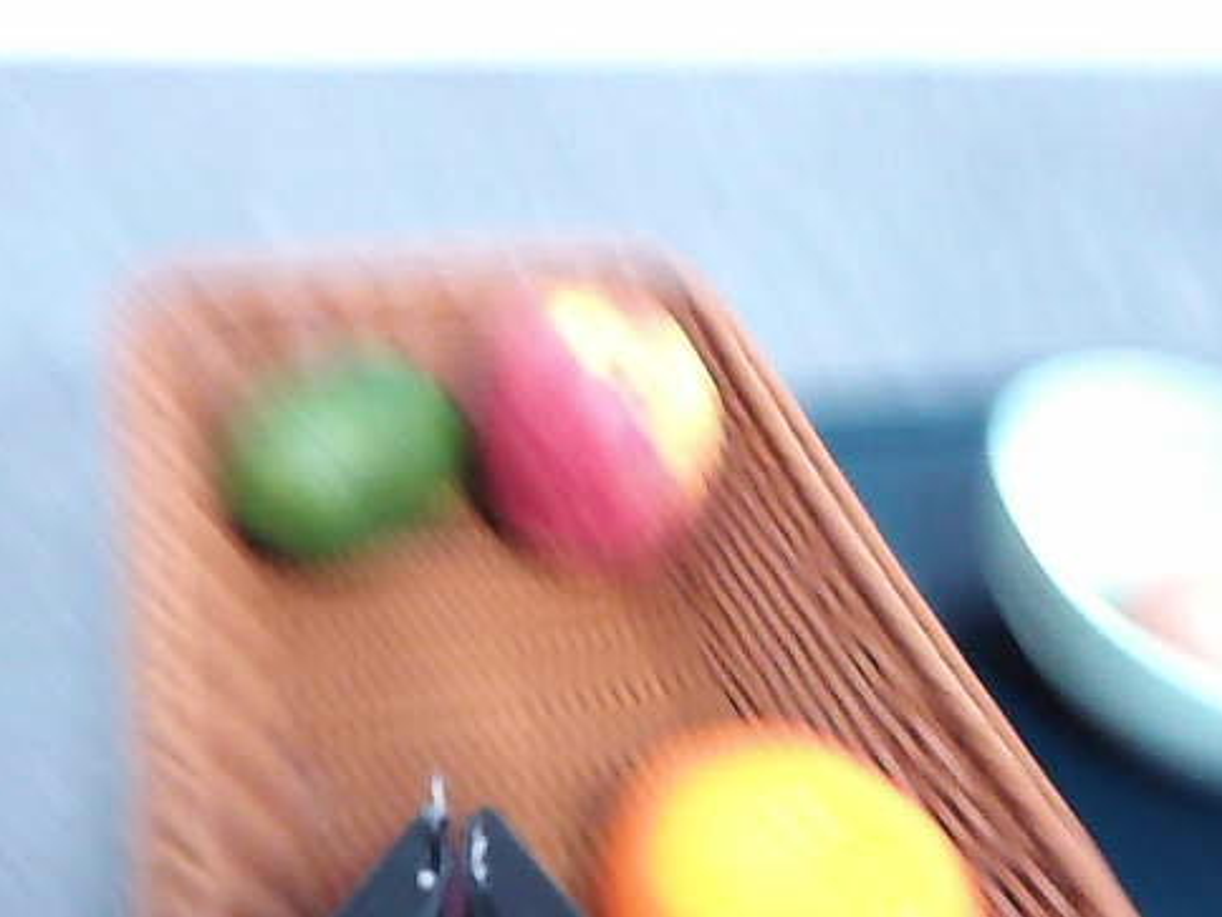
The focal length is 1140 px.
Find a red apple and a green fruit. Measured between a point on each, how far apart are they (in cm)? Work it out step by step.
Red apple: at (602, 423), depth ~ 32.2 cm
Green fruit: at (342, 453), depth ~ 32.5 cm
Offset across the image ~ 7.4 cm
Depth offset = 32.5 - 32.2 = 0.3 cm
Total distance = sqrt(offset across the image**2 + depth offset**2) = sqrt(7.4**2 + 0.3**2) = 7.4 cm
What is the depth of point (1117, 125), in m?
0.70
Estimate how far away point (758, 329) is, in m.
0.51
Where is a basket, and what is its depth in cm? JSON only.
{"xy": [357, 698], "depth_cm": 32.8}
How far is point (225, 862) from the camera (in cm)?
23.6
